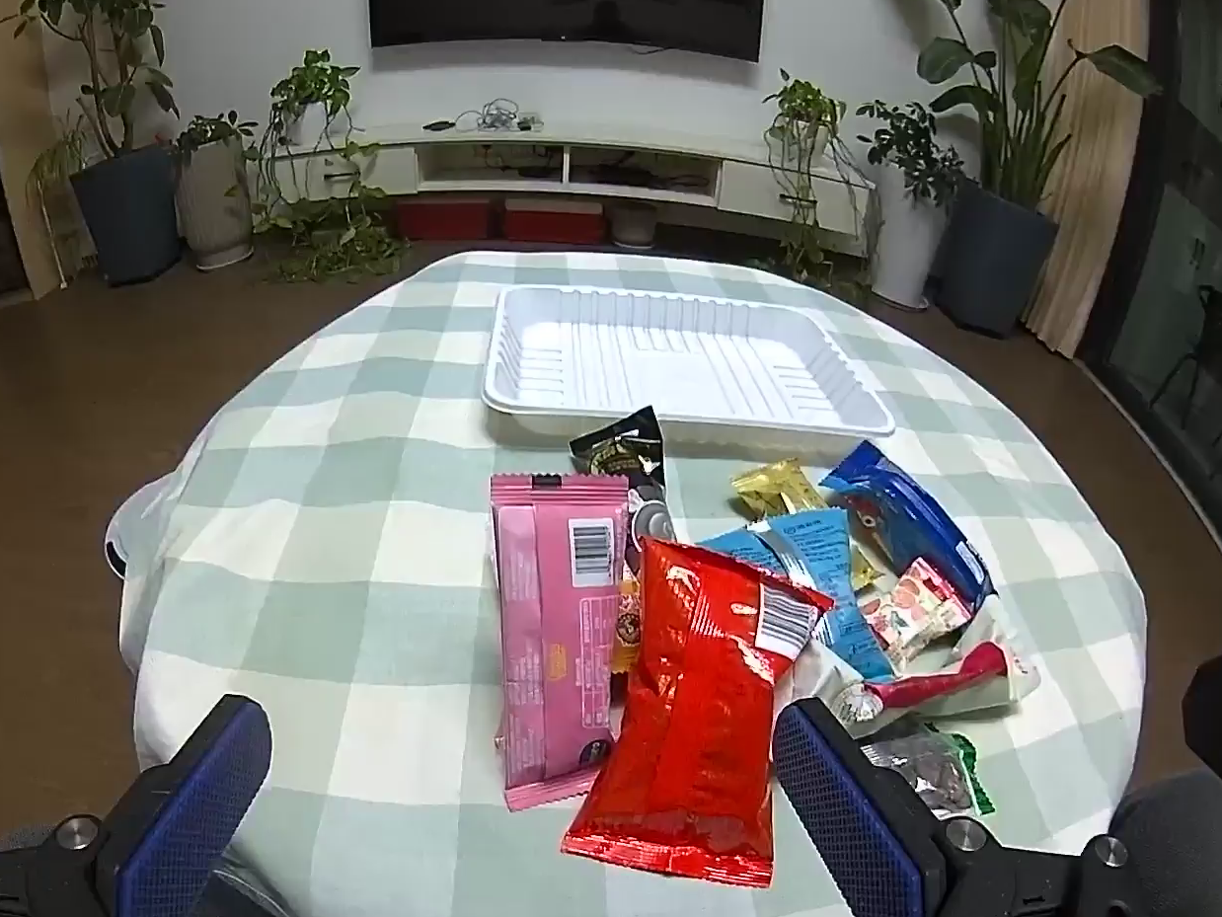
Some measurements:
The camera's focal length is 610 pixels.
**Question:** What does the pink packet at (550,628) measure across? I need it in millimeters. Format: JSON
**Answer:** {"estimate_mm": 41}

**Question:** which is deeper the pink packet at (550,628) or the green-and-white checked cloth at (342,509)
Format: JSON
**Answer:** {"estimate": "green-and-white checked cloth"}

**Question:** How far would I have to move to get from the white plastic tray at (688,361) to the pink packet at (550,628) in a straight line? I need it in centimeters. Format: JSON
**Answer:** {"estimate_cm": 32.6}

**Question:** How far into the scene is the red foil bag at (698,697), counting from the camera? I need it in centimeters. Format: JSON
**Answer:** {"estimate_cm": 20.0}

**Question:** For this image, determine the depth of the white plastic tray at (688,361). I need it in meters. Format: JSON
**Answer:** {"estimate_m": 0.463}

